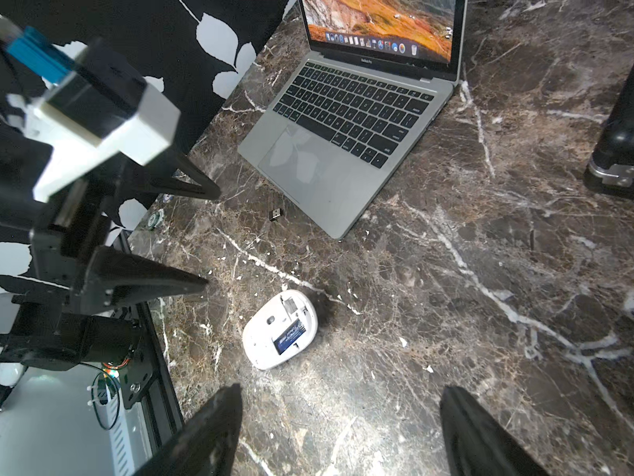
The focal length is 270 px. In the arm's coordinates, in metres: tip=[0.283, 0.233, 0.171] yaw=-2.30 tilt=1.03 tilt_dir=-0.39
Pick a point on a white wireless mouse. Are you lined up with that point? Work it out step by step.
White wireless mouse: at (281, 329)
Where the gripper would land if lowered straight down: (432, 395)
Gap right in the picture ~ -0.136 m
Gap up in the picture ~ 0.054 m
Picture right, in the arm's axes = (cos(yaw), sin(yaw)) = (cos(-2.30), sin(-2.30)) = (-0.666, -0.746)
Picture up, in the arm's axes = (-sin(yaw), cos(yaw)) = (0.746, -0.666)
Move = gap right * picture right + gap up * picture up = -0.136 * (-0.666, -0.746) + 0.054 * (0.746, -0.666) = (0.131, 0.065) m
New position = tip + move = (0.283, 0.233) + (0.131, 0.065) = (0.414, 0.298) m
Distance to move = sqrt(0.131**2 + 0.065**2) = 0.146 m
Lined up (within 0.02 m)? 0.146 >= 0.02, so no
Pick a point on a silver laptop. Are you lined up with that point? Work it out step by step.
Silver laptop: at (363, 96)
Where the gripper would land if lowered straight down: (432, 395)
Gap right in the picture ~ -0.036 m
Gap up in the picture ~ 0.342 m
Picture right, in the arm's axes = (cos(yaw), sin(yaw)) = (cos(-2.30), sin(-2.30)) = (-0.666, -0.746)
Picture up, in the arm's axes = (-sin(yaw), cos(yaw)) = (0.746, -0.666)
Move = gap right * picture right + gap up * picture up = -0.036 * (-0.666, -0.746) + 0.342 * (0.746, -0.666) = (0.279, -0.201) m
New position = tip + move = (0.283, 0.233) + (0.279, -0.201) = (0.562, 0.032) m
Distance to move = sqrt(0.279**2 + (-0.201)**2) = 0.344 m
Lined up (within 0.02 m)? 0.344 >= 0.02, so no
